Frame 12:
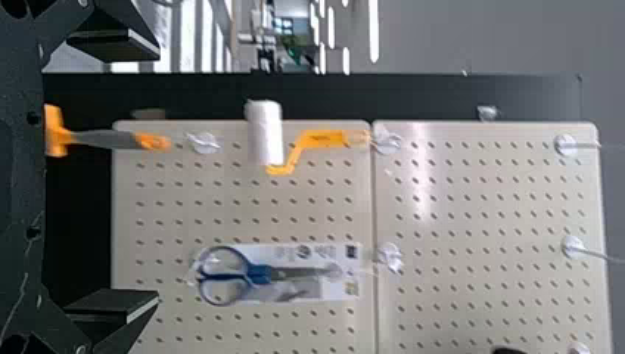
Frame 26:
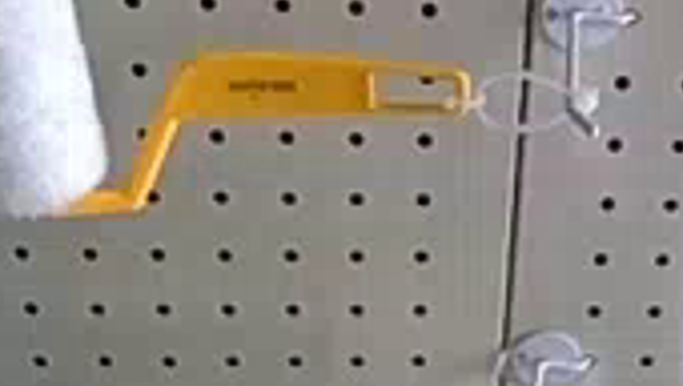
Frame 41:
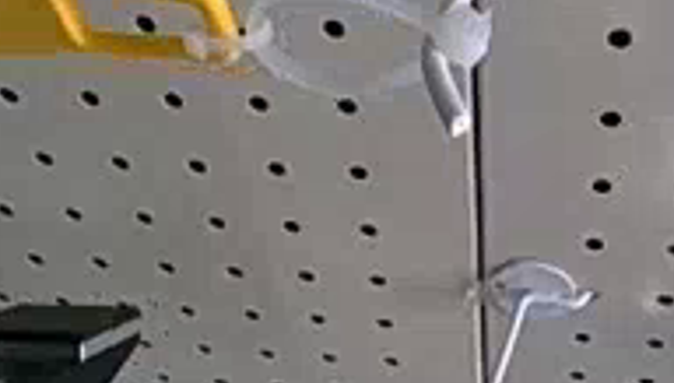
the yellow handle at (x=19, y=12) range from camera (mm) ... 135
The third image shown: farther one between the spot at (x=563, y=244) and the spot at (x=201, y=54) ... spot at (x=563, y=244)
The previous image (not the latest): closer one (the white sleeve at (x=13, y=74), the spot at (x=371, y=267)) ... white sleeve at (x=13, y=74)
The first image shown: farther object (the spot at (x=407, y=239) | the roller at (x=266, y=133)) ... spot at (x=407, y=239)
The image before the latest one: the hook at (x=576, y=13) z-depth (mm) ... 330
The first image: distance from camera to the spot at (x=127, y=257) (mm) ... 475
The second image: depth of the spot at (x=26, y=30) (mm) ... 255
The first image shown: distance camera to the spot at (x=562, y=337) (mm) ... 523
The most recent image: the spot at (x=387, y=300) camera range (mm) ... 312
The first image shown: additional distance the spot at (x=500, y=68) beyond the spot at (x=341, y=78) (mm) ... 1752
